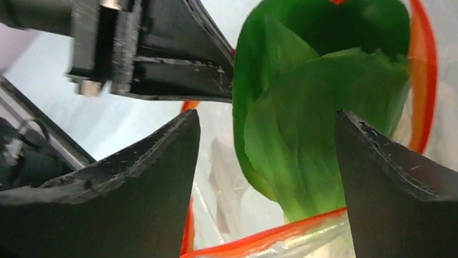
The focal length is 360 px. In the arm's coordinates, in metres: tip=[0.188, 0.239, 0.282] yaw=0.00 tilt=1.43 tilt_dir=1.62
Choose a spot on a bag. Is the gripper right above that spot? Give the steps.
Bag: at (237, 208)
Going straight down, the gripper lands at: (286, 140)
Gap right in the picture ≈ -0.131 m
Gap up in the picture ≈ 0.017 m (measured in the arm's xy plane; from this camera angle, the point appears below the landing spot)
Picture right, in the arm's axes = (cos(yaw), sin(yaw)) = (cos(0.00), sin(0.00)) = (1.000, 0.000)
Picture up, in the arm's axes = (-sin(yaw), cos(yaw)) = (0.000, 1.000)
Move = gap right * picture right + gap up * picture up = -0.131 * (1.000, 0.000) + 0.017 * (0.000, 1.000) = (-0.131, 0.017) m
Target = tip + move = (0.188, 0.239) + (-0.131, 0.017) = (0.057, 0.256) m
Length of the move = sqrt((-0.131)^2 + 0.017^2) = 0.132 m
Lined up (within 0.02 m)? 0.132 >= 0.02, so no
